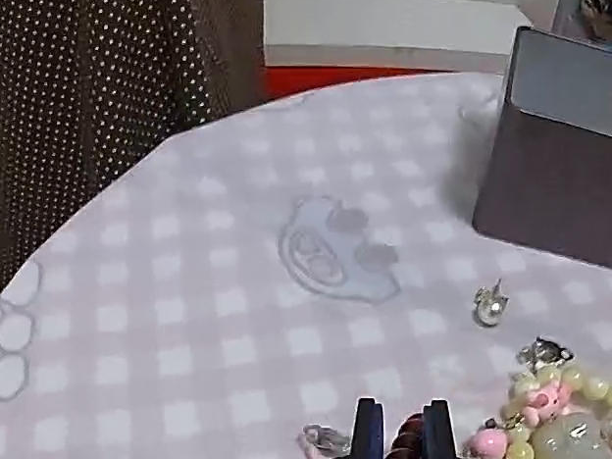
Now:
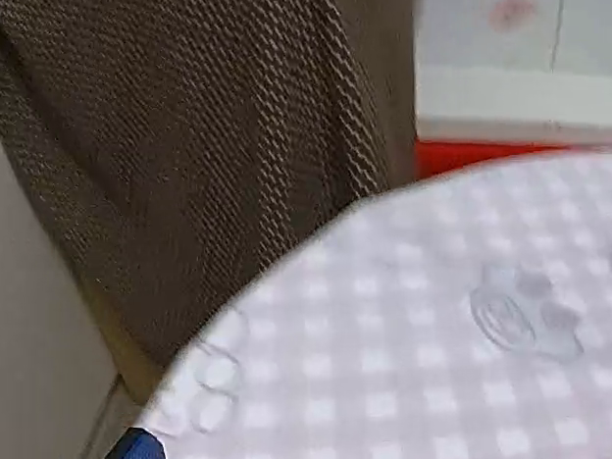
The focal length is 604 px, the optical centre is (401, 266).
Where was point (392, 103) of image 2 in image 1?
[235, 30]
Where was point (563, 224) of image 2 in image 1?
[385, 151]
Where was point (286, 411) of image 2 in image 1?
[79, 371]
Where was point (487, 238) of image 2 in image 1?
[300, 169]
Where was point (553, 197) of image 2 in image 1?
[376, 122]
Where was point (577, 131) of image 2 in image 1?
[428, 57]
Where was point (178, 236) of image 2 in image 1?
[18, 180]
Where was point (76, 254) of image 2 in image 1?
out of view
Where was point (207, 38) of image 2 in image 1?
out of view
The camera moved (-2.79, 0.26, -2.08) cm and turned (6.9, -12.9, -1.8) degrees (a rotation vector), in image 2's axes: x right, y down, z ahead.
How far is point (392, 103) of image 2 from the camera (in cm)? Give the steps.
Match in image 1: (235, 30)
Lens distortion: too large to triangulate
Depth ≈ 90.8 cm
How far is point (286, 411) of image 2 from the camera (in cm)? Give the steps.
Match in image 1: (79, 371)
Lens distortion: too large to triangulate
Depth ≈ 23.3 cm
